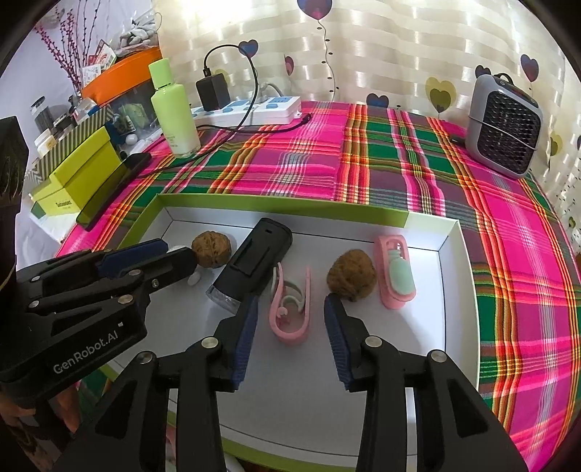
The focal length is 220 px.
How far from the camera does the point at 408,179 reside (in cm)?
19.6

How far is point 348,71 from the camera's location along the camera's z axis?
1.043ft

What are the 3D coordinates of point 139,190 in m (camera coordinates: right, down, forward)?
(-0.206, -0.074, 0.251)

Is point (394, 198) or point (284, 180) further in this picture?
point (284, 180)

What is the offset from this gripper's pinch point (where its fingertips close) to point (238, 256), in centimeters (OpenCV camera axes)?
(-3.3, -2.8, 0.7)

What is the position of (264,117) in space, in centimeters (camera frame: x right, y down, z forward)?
(-3.7, -19.3, 30.1)

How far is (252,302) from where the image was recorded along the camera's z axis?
110 millimetres

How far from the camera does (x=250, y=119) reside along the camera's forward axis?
1.015ft

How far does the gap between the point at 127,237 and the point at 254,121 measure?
0.260 metres

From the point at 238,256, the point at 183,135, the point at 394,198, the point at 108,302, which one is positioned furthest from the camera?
the point at 183,135

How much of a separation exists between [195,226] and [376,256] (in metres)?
0.152

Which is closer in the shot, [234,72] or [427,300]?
[427,300]

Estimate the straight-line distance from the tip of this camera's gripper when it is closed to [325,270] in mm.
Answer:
35

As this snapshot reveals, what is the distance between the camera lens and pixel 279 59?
34.6 centimetres

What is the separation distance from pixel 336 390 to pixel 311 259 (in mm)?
88

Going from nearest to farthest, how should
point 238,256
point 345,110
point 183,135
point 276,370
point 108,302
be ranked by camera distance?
point 108,302 → point 276,370 → point 238,256 → point 183,135 → point 345,110

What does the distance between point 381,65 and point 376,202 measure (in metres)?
0.324

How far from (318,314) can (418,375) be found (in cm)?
7.6

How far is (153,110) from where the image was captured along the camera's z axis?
0.395 metres

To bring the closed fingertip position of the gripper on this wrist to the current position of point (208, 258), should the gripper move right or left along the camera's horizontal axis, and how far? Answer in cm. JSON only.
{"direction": "left", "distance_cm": 5.5}

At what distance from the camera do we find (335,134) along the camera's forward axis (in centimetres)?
26.9

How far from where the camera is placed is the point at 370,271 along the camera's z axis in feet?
0.387

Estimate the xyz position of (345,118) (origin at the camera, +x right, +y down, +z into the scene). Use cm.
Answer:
(8.8, -19.4, 30.2)

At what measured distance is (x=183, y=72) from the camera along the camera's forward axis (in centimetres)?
37.5

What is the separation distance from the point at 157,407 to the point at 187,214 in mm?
164

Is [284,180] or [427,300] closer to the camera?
[427,300]

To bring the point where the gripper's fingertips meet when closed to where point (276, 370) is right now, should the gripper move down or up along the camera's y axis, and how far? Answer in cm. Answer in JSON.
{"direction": "down", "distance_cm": 3.6}
